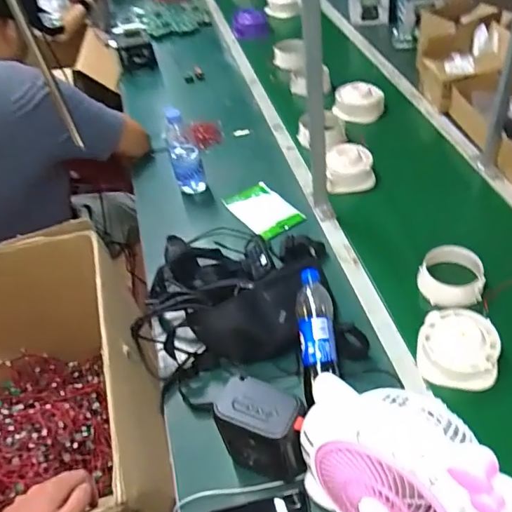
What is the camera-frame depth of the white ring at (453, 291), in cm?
95.2
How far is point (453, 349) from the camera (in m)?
0.812
